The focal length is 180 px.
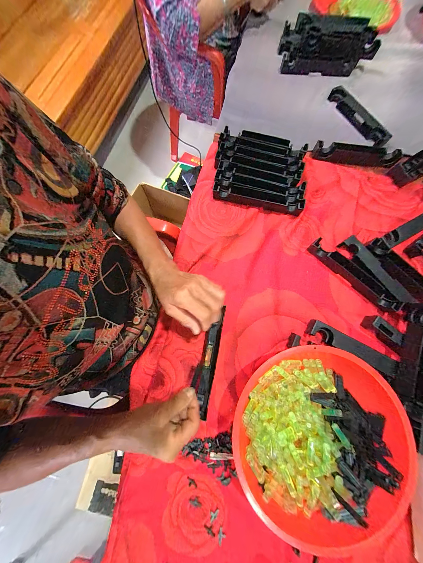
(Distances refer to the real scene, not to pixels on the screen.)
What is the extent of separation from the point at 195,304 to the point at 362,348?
0.32m

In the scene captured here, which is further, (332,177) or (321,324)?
(332,177)

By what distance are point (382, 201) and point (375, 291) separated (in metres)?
0.23

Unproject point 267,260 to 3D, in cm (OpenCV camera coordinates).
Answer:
(11.7, -4.4, 38.2)

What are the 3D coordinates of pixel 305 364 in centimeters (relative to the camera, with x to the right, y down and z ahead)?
(16.3, 14.4, 31.6)

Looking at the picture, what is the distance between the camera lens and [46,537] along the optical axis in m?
0.72

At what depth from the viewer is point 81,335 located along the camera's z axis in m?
0.23

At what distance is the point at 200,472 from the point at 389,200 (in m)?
0.68

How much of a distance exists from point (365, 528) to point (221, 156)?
25.88 inches

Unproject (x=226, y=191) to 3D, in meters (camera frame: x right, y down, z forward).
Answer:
(0.033, -0.198, 0.403)

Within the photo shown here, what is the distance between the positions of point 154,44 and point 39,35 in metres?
0.99

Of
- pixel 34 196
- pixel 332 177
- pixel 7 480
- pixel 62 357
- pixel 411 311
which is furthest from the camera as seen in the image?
pixel 332 177

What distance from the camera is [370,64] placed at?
51.9 cm

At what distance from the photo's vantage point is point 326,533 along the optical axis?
243 millimetres

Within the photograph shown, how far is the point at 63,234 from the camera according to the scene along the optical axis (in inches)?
7.29

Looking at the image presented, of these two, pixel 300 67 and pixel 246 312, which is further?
pixel 300 67

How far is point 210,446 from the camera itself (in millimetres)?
318

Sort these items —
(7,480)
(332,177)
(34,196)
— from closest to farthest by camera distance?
(34,196)
(7,480)
(332,177)

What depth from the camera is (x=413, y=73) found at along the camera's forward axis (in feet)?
1.71

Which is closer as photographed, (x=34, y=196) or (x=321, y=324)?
(x=34, y=196)

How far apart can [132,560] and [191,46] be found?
3.922 feet

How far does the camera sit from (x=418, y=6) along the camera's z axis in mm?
566

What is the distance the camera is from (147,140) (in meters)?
1.09
